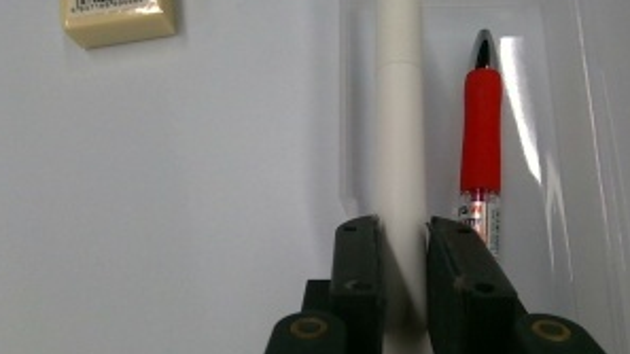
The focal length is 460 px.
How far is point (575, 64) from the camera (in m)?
0.152
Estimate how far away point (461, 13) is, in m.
0.157
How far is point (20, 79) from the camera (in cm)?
15.5
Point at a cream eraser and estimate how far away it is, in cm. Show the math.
Pixel: (117, 5)
Opposite edges: (61, 9), (173, 1)
Apparent span = √((173 − 61)² + (9 − 1)²) = 112 px
Real span ≈ 3.5 cm
Distance from the camera = focal length × real span / apparent span = 460 × 3.5 / 112 = 14.4 cm
